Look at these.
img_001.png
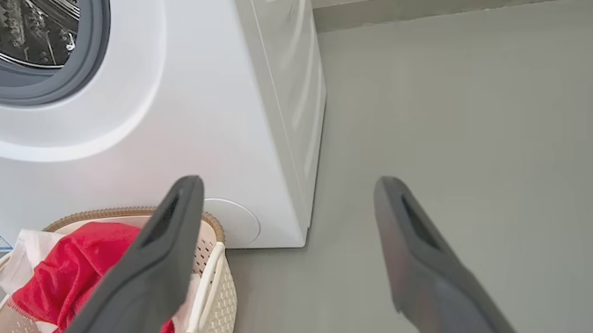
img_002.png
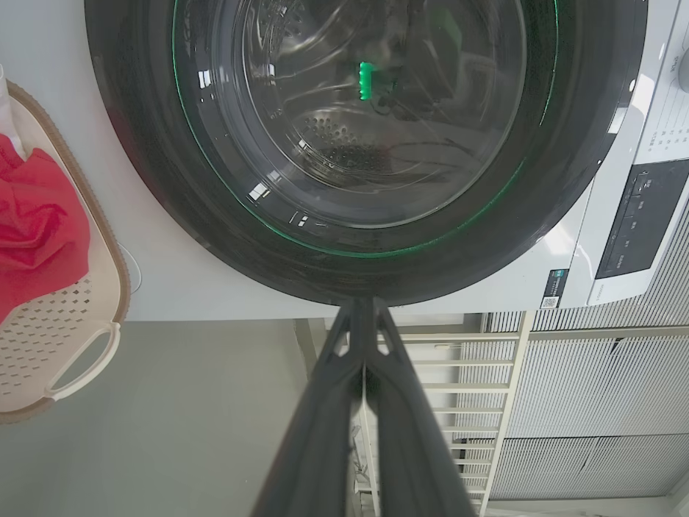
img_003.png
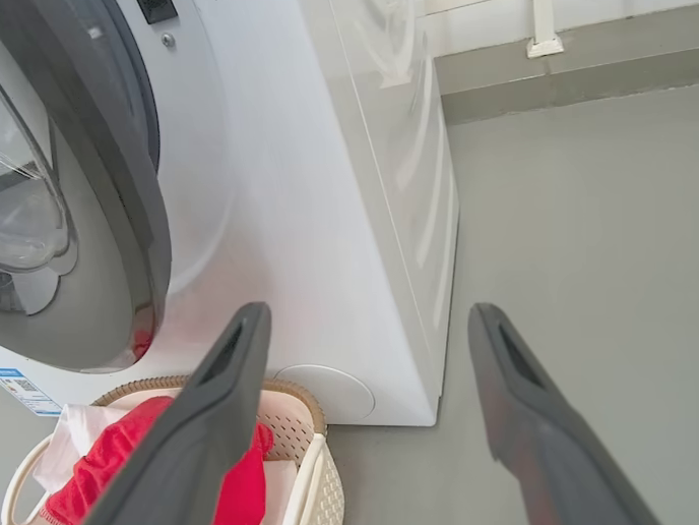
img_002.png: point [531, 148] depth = 35.2 centimeters.
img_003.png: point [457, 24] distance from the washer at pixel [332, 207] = 107.7 centimeters.
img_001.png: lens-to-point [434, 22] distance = 118.6 centimeters.
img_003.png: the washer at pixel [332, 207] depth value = 37.5 centimeters.
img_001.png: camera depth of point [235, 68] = 45.3 centimeters.
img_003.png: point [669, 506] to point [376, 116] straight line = 43.7 centimeters.
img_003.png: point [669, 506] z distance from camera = 44.0 centimeters.
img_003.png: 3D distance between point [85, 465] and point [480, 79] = 106.7 centimeters.
